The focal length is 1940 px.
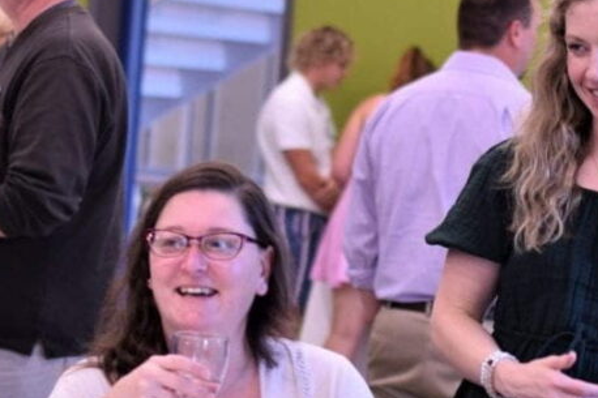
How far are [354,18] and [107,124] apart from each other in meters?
4.90

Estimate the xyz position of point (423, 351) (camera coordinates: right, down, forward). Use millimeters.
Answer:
(314, 384, 4858)

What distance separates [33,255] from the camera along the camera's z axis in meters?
4.26

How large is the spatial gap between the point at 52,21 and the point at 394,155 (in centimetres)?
104

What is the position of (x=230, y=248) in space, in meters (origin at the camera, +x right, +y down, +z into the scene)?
(-0.10, 0.07, 2.84)

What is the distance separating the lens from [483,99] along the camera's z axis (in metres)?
4.92

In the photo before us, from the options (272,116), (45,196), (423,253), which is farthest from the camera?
(272,116)

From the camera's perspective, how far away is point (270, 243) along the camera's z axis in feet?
9.64

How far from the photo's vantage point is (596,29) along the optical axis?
2.97 metres

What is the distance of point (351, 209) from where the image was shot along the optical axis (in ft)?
16.5

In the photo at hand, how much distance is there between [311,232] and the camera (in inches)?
341

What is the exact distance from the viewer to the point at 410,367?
4.90m

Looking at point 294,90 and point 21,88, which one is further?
point 294,90

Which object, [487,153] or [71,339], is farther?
[71,339]

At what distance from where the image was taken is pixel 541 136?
305 centimetres

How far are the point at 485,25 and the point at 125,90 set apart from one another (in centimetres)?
107

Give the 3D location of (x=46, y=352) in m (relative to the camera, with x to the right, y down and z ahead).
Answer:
(-0.55, 0.34, 4.23)

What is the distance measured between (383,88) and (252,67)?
2.71 m

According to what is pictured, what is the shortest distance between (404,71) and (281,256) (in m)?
5.53

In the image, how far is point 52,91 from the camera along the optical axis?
4.19 m

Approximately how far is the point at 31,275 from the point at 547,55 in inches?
60.9

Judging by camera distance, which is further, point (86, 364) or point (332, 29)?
point (332, 29)

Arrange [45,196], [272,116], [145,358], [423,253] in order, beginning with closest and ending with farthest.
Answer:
[145,358] < [45,196] < [423,253] < [272,116]
